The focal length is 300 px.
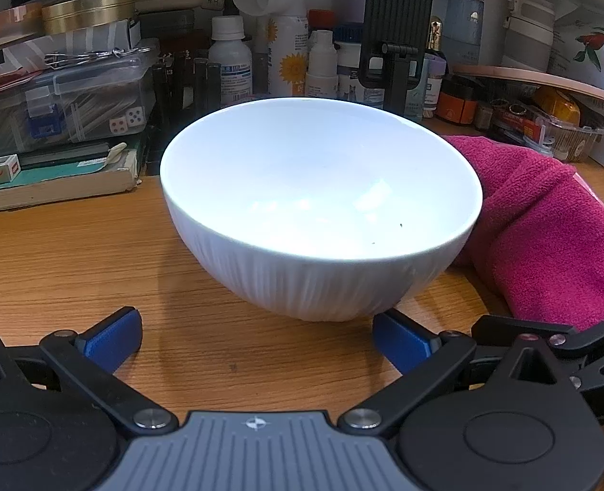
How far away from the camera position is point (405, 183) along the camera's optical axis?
158 millimetres

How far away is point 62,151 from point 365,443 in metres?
0.311

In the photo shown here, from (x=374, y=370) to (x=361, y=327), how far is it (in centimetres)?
2.5

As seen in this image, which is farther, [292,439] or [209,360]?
[209,360]

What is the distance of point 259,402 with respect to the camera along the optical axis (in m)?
0.114

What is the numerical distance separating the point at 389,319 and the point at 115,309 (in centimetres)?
14.1

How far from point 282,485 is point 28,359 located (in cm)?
8.1

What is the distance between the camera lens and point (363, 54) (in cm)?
25.3

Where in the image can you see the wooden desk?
(31, 282)

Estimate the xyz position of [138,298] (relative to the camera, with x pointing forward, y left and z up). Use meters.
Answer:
(0.146, 0.090, -0.031)

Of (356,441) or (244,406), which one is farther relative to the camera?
(244,406)

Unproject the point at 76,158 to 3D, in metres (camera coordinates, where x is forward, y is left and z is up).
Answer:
(0.204, 0.204, 0.079)

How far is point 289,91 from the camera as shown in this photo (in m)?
0.319

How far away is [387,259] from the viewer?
0.247ft

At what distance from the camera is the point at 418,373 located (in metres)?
0.070

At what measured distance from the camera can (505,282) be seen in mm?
148

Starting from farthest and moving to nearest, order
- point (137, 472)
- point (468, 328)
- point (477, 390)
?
point (468, 328), point (477, 390), point (137, 472)

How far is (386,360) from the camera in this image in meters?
0.133
